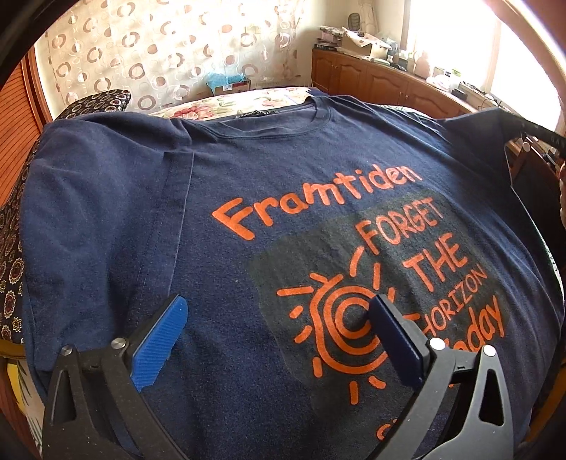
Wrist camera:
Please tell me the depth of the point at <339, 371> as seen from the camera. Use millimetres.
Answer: 90
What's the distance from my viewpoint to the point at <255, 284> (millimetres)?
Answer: 119
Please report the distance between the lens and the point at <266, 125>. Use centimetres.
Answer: 22.3
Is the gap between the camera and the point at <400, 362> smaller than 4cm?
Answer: No.
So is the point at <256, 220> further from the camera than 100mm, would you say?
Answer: Yes.
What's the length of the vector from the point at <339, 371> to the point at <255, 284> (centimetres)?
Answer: 6.5
